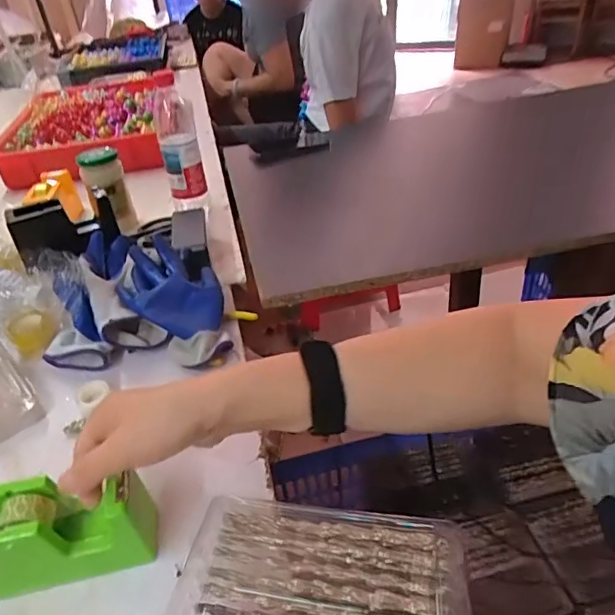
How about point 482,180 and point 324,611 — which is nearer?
point 324,611

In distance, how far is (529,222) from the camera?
62.68 inches

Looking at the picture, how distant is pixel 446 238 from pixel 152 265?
1.174m

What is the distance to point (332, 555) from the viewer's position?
35.2 centimetres

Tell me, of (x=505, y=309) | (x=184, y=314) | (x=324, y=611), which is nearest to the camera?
(x=324, y=611)

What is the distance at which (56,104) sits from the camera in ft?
3.920

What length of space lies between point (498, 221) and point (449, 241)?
5.96 inches

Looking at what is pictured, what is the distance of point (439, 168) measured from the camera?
1.327m

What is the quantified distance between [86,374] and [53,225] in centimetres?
21.5

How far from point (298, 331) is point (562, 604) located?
3.503 feet

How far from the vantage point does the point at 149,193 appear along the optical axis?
93.8 cm

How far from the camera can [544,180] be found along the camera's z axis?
4.851 ft

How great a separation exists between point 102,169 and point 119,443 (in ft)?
1.813

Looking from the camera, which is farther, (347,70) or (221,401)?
(347,70)

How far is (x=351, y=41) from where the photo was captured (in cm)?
113.6

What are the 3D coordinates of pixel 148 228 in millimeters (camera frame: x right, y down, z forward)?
(-252, -125, 809)

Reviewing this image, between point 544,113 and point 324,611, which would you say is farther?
point 544,113

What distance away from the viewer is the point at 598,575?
673 millimetres

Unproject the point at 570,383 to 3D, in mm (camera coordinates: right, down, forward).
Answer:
(156, 45, 312)

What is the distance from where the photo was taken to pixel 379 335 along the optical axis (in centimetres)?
36.9

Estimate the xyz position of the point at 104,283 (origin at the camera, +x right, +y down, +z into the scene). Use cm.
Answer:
(-24.5, -2.9, 61.4)

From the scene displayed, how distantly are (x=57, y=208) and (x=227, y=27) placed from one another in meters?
1.914

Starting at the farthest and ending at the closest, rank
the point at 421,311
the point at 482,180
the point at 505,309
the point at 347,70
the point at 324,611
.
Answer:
1. the point at 421,311
2. the point at 482,180
3. the point at 347,70
4. the point at 505,309
5. the point at 324,611
